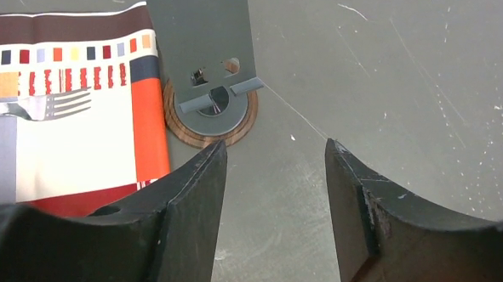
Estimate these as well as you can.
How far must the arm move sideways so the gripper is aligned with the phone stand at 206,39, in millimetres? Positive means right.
-49
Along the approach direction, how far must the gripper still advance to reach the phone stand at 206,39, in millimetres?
109
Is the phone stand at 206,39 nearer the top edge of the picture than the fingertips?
yes
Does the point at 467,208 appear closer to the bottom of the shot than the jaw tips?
yes
